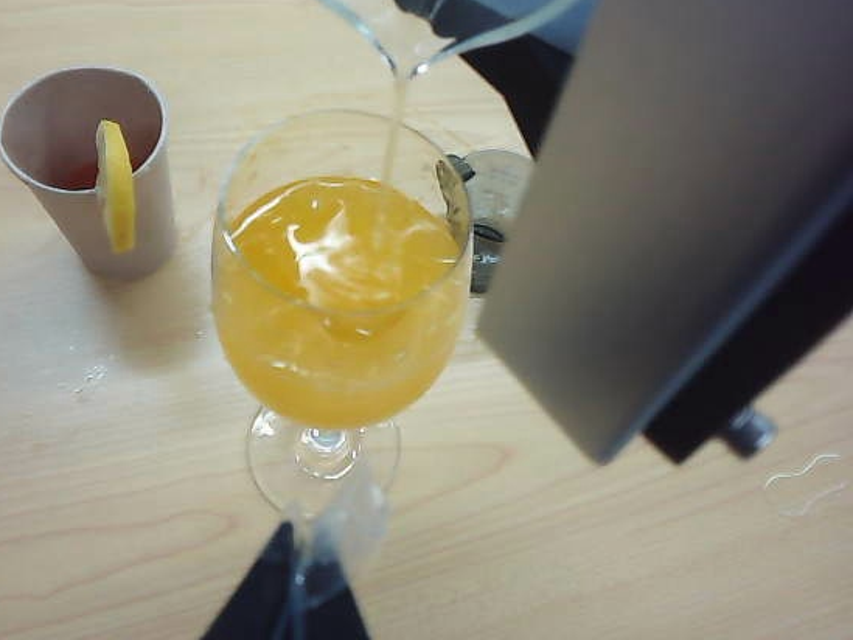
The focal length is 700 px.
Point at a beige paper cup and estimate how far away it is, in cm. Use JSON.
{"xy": [47, 139], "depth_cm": 34.7}
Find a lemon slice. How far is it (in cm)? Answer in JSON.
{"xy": [115, 182], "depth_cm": 27.1}
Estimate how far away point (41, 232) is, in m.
0.392
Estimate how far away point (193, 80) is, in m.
0.461
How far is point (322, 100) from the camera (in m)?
0.461
